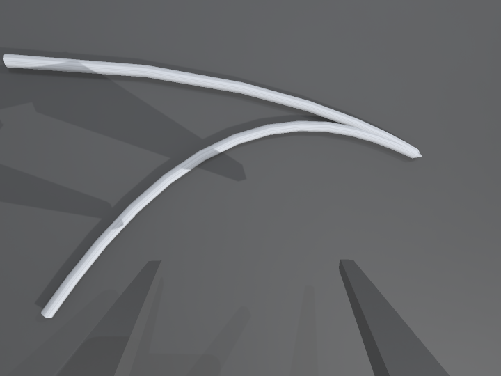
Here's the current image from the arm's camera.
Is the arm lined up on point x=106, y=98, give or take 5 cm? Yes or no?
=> No.
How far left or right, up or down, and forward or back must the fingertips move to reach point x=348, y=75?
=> Right: 6.4 cm, then up: 8.0 cm, then forward: 9.4 cm.
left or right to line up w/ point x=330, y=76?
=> Right.
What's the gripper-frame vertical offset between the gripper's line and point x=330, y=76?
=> Up: 8.0 cm.
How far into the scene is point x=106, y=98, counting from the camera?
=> About 18.8 cm.
